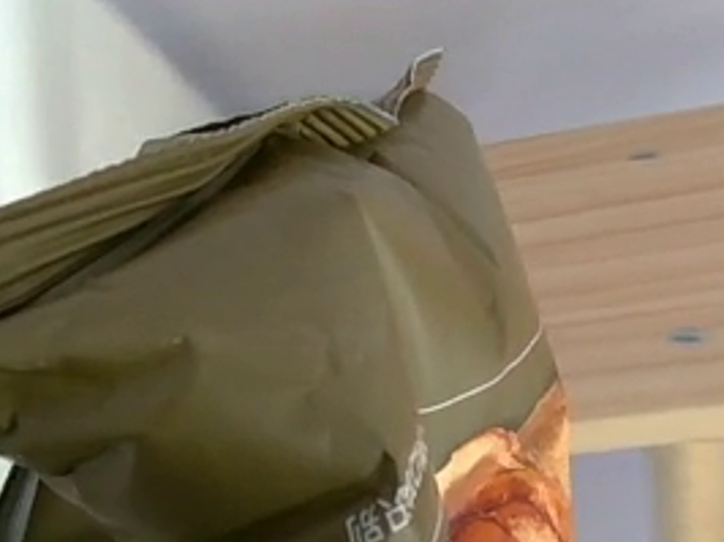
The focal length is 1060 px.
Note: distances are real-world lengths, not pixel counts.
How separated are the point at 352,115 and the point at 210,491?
2.23 inches

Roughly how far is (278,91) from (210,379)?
50.1cm

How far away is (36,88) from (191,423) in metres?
0.31

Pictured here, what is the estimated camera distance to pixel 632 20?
21.35 inches

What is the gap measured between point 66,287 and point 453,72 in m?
0.49

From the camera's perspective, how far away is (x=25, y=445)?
102 mm

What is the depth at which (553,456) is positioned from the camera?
155mm

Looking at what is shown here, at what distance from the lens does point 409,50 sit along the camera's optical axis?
0.56 m

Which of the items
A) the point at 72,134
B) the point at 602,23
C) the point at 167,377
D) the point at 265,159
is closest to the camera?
the point at 167,377

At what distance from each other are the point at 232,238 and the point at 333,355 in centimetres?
1.7

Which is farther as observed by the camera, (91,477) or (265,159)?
(265,159)

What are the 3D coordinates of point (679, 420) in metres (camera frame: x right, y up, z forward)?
(0.099, -0.047, 0.328)

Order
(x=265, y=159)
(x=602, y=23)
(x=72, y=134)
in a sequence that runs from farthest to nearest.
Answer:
(x=602, y=23), (x=72, y=134), (x=265, y=159)

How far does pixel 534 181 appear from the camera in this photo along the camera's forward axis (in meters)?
0.46

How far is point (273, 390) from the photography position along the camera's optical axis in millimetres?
100

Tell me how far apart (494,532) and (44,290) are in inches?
2.54

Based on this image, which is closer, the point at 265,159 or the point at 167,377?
the point at 167,377

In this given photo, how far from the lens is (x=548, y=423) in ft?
0.51

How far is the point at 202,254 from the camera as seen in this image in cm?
10.9

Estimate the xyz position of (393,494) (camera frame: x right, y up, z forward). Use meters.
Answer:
(0.003, -0.021, 0.100)

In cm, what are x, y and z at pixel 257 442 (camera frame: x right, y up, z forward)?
(-1.0, -1.6, 9.8)

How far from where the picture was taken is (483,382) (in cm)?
13.6
